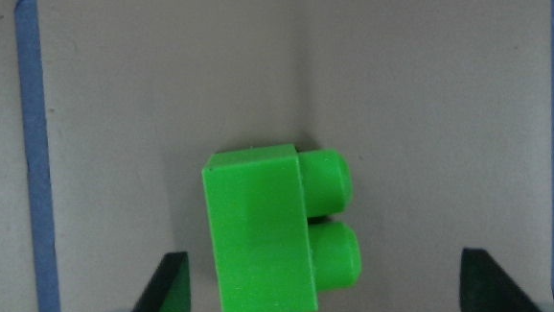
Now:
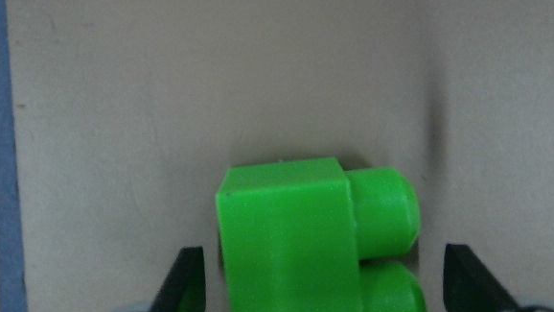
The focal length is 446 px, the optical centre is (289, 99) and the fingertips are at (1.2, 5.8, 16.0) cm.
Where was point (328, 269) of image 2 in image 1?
[284, 223]
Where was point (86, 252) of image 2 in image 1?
[103, 223]
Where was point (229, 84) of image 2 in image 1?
[211, 90]
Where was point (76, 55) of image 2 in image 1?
[94, 70]
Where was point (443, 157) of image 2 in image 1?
[374, 142]
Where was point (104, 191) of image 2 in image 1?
[117, 174]
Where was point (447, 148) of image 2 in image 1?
[377, 134]
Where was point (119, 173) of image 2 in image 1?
[128, 160]
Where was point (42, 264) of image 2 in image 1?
[69, 233]
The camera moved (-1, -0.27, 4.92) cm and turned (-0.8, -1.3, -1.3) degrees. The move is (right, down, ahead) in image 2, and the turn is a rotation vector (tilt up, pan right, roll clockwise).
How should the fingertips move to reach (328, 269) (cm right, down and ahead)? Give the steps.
Same point in image 1: (284, 223)
Lens distortion: small
With the camera's turn undone = (284, 223) rotated by (0.8, 1.3, 1.3) degrees = (291, 216)
Shift in y = 216 − 269 = -53 px
Pixels from centre = 216 − 99 = 117 px
Depth = (focal length × move down − pixels from centre × move ahead) / shift = (446 × (-0.27) − 117 × 4.92) / (-53) = (-120.42 − 575.64) / (-53) = -696.06 / (-53) = 13.1 cm
Right of the camera = (x − centre x) × depth / focal length = (328 − 289) × 13.1 / 446 = 1.1 cm
Down from the camera = (y − centre y) × depth / focal length = (269 − 99) × 13.1 / 446 = 5.0 cm
From the fingertips = (right, down, depth) − fingertips = (1.1, 5.0, 13.1) − (1.2, 5.8, 16.0) = (-0.1, -0.8, -2.9) cm
Would closing now pinch that exact spot? maybe
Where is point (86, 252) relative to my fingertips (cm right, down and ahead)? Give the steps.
Same point in image 1: (103, 223)
Lens distortion: small
With the camera's turn undone = (103, 223) rotated by (0.8, 1.3, 1.3) degrees = (113, 211)
Shift in y = 211 − 252 = -41 px
Pixels from centre = 211 − 99 = 112 px
Depth = (focal length × move down − pixels from centre × move ahead) / shift = (446 × (-0.27) − 112 × 4.92) / (-41) = (-120.42 − 551.04) / (-41) = -671.46 / (-41) = 16.4 cm
Right of the camera = (x − centre x) × depth / focal length = (86 − 289) × 16.4 / 446 = -7.5 cm
Down from the camera = (y − centre y) × depth / focal length = (252 − 99) × 16.4 / 446 = 5.6 cm
From the fingertips = (right, down, depth) − fingertips = (-7.5, 5.6, 16.4) − (1.2, 5.8, 16.0) = (-8.7, -0.2, 0.4) cm
Would closing now pinch that exact spot? no
